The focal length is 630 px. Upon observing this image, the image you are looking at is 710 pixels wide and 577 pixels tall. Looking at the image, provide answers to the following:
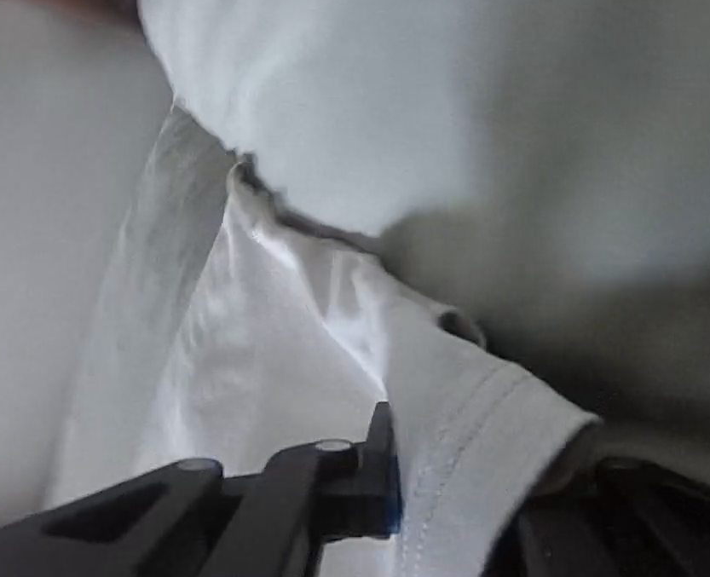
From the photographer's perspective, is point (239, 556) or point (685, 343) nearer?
point (239, 556)

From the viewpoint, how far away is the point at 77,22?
484mm

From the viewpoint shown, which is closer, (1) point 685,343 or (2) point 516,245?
(1) point 685,343

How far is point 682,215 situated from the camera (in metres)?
0.09

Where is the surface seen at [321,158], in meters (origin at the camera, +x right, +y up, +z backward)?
(-0.010, 0.039, -0.189)

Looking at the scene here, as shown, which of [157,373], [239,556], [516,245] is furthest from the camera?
[157,373]

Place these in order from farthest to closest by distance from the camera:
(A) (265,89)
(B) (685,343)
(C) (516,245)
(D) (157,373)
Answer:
1. (D) (157,373)
2. (A) (265,89)
3. (C) (516,245)
4. (B) (685,343)

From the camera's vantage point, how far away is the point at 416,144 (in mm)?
143

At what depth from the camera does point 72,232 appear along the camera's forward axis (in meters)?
0.54

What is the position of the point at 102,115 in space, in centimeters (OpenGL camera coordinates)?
(-22.2, 14.8, -51.1)

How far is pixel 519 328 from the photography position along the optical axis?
0.393 feet

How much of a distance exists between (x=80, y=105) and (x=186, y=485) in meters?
0.51

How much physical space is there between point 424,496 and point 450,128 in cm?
7.5

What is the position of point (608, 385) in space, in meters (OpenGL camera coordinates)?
(0.043, -0.017, -0.103)

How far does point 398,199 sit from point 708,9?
3.52 inches

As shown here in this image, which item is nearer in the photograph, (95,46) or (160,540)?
(160,540)

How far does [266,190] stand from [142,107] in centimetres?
33.4

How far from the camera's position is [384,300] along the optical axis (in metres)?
0.14

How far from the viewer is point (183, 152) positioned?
423 mm

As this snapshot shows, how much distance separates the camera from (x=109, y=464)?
0.40 metres

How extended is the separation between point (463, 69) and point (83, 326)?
1.772 ft

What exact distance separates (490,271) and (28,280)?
1.795 feet

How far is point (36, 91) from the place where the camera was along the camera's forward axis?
1.637ft
